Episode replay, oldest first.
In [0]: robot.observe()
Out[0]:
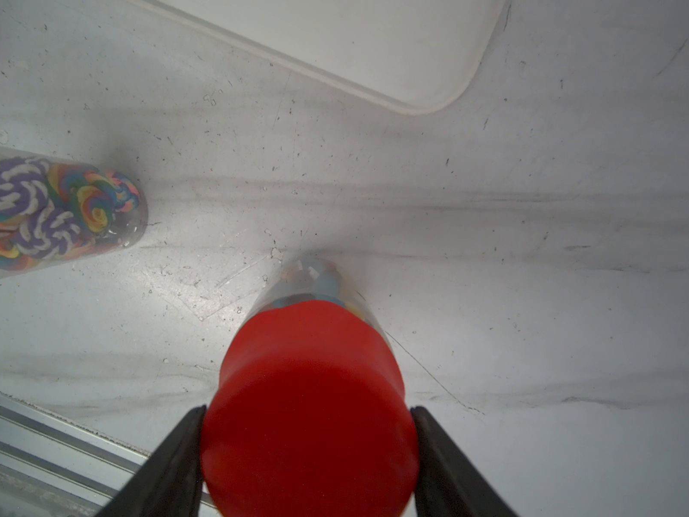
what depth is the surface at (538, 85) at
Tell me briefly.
Roughly 0.202 m from the viewpoint.
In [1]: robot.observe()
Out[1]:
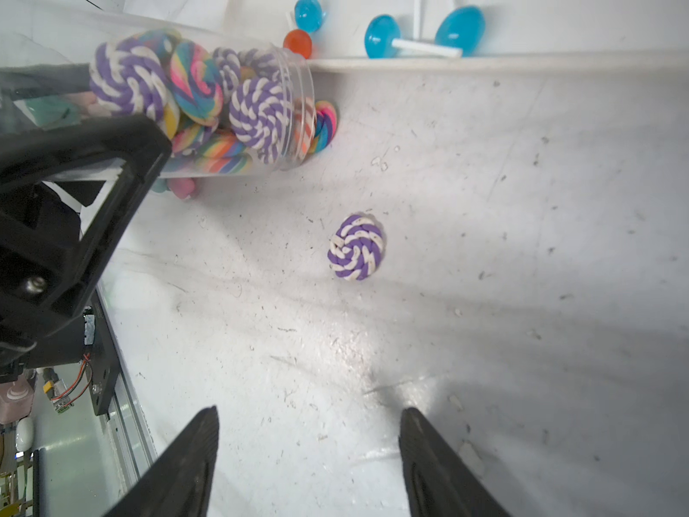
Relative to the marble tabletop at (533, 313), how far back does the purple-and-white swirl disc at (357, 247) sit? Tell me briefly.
The purple-and-white swirl disc at (357, 247) is 0.031 m farther back.
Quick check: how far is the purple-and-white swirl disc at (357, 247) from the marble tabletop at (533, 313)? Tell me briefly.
Looks like 0.062 m.
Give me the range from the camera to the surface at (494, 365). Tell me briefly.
Approximately 0.097 m.
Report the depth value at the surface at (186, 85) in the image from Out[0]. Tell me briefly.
The camera is 0.177 m from the surface at (186, 85) in the image from Out[0].
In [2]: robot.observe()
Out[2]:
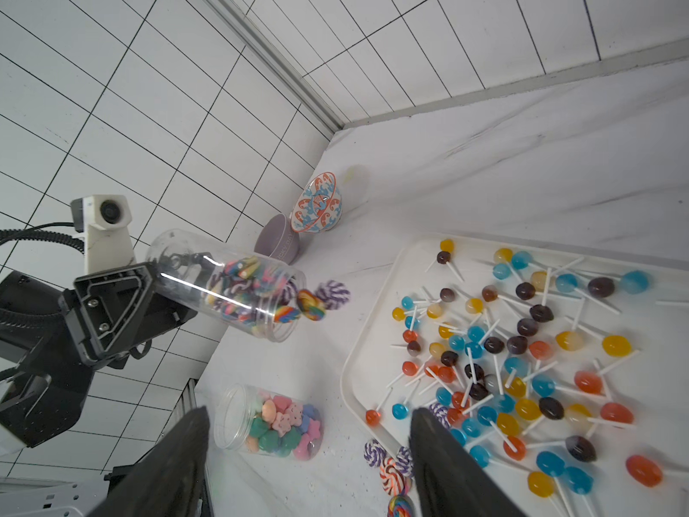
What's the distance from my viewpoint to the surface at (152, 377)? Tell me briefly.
Close to 0.650 m.
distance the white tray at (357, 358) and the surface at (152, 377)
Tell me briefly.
My estimate is 0.574 m.
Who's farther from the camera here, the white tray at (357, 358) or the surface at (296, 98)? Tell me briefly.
The more distant is the surface at (296, 98).
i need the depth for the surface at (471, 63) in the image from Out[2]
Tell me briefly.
Looks like 0.427 m.
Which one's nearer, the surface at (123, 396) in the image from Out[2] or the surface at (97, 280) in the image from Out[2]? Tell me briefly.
The surface at (97, 280) in the image from Out[2] is nearer the lens.
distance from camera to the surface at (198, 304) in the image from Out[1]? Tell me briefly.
Somewhere near 0.200 m.
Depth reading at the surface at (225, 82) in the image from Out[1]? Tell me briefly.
0.106 m, roughly.
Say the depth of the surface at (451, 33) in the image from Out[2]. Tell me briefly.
The surface at (451, 33) in the image from Out[2] sits about 0.402 m away.
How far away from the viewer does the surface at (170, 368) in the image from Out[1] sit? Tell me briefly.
Estimated at 0.218 m.
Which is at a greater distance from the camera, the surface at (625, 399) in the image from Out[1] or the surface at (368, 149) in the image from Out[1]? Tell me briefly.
The surface at (368, 149) in the image from Out[1], by depth.
